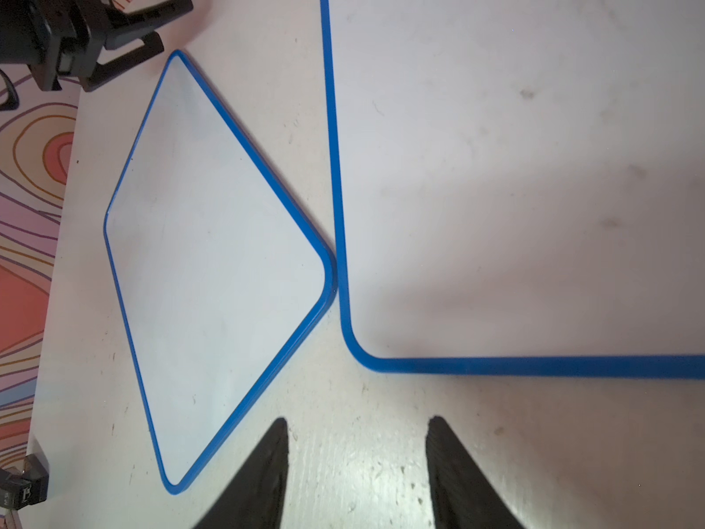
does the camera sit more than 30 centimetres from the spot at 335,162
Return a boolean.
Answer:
false
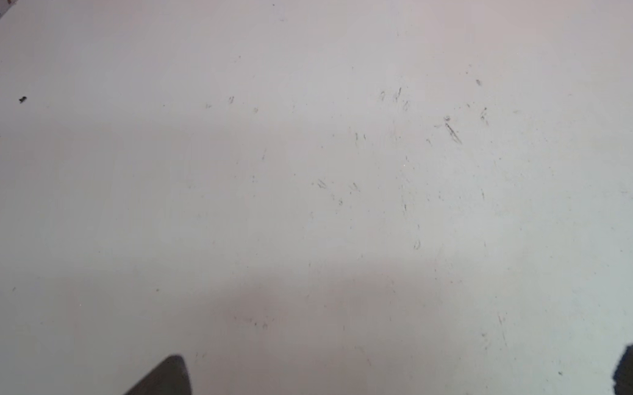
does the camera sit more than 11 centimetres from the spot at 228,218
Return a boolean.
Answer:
true
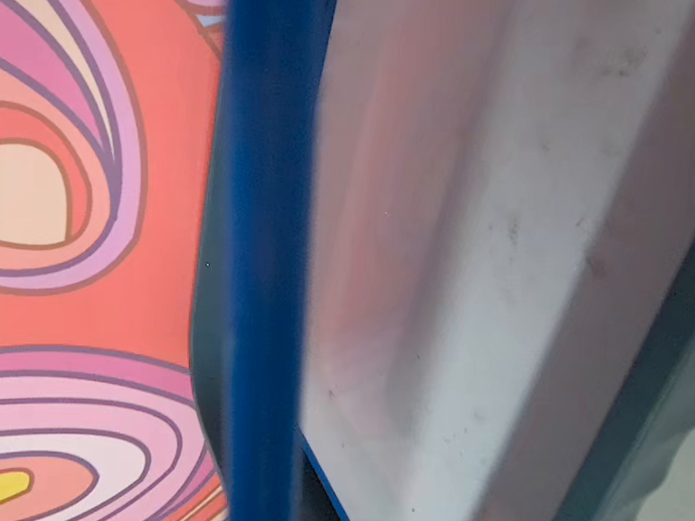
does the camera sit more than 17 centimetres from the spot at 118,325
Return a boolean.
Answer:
true
